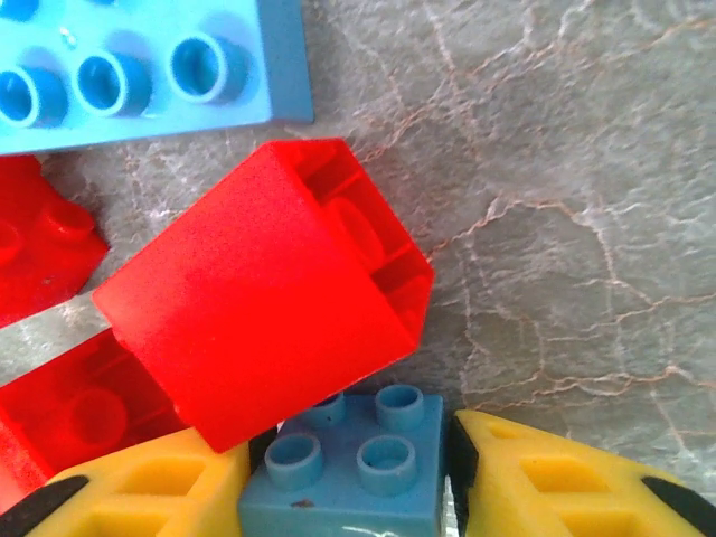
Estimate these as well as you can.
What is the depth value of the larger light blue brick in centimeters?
about 6.5 cm
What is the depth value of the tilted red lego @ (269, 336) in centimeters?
about 5.9 cm
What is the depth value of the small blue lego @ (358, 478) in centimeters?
about 7.0 cm
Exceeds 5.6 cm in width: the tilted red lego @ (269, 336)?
no
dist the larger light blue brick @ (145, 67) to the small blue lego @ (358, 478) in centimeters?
about 7.2 cm
